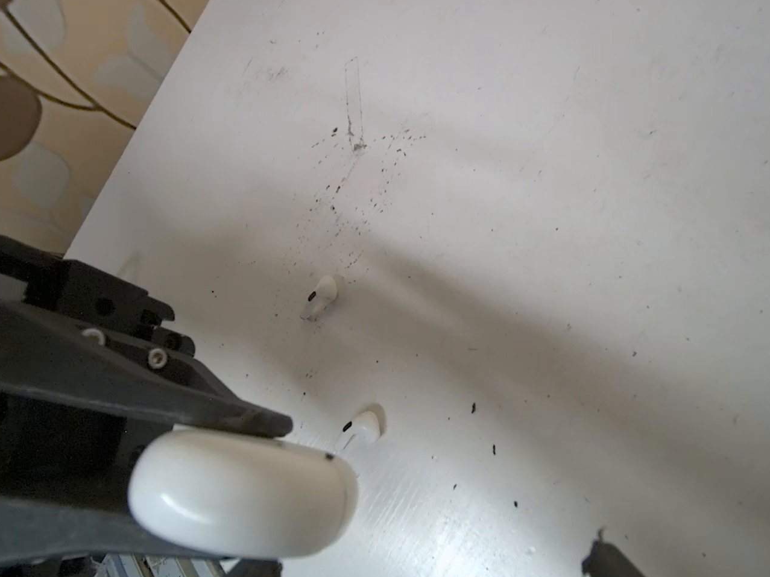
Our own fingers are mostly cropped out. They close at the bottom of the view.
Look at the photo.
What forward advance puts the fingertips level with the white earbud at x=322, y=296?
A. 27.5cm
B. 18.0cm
B
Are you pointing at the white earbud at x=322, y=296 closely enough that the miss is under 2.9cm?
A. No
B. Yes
A
